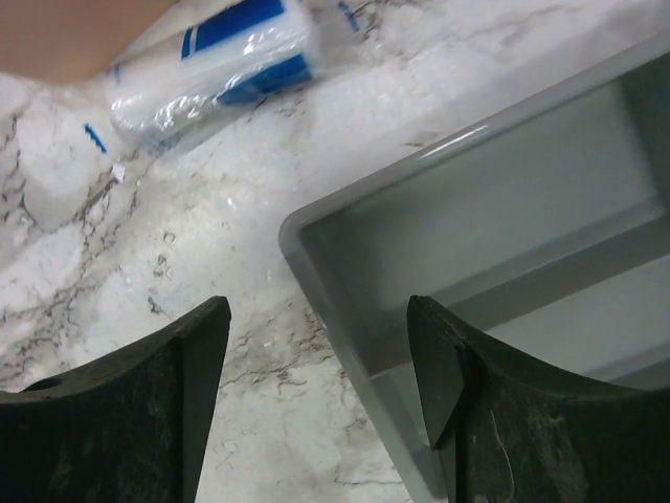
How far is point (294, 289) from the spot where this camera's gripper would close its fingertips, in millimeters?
46

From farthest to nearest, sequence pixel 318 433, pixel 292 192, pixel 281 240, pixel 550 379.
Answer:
pixel 318 433 → pixel 292 192 → pixel 281 240 → pixel 550 379

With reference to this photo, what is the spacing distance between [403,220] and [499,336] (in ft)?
0.234

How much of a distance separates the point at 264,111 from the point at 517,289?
0.435ft

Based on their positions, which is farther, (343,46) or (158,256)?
(158,256)

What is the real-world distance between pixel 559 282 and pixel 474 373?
10.2cm

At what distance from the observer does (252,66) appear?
0.477 ft

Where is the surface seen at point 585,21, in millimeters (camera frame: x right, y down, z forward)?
(98, -91, 160)

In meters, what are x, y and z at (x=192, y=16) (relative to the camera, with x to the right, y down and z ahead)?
(-0.060, -0.098, 0.170)

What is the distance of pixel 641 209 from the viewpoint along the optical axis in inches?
6.79

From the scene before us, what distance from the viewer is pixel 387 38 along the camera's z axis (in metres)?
0.166

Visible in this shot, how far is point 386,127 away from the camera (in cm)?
17.4

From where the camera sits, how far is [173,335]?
10.3cm

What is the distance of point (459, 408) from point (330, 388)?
0.120 meters

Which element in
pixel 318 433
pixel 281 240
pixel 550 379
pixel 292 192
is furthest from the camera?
pixel 318 433

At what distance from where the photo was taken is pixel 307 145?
0.178 metres

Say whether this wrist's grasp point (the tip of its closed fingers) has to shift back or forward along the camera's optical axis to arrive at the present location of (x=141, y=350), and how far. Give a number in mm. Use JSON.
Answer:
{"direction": "back", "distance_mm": 56}

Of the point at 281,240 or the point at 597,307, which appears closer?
the point at 281,240

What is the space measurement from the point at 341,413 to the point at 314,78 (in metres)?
0.158

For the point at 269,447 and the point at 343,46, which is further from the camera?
the point at 269,447

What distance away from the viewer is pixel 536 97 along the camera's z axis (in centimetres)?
16.7

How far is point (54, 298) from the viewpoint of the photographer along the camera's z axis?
8.04 inches

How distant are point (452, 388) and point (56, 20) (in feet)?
0.556

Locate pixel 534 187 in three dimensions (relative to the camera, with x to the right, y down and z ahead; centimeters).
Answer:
(8.4, -2.8, 17.4)

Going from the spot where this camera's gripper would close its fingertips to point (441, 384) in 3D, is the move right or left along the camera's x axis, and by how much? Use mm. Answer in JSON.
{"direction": "right", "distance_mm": 34}

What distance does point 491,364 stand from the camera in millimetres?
84

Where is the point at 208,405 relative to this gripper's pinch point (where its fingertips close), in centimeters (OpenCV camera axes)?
(-3.2, 2.7, -2.6)
